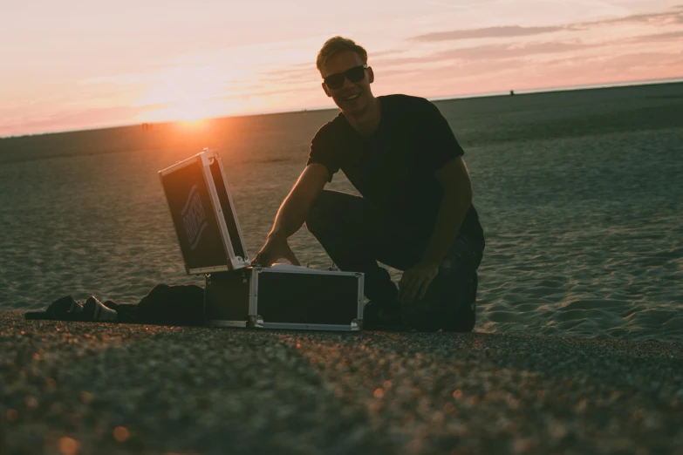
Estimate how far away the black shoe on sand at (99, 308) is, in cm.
434.4
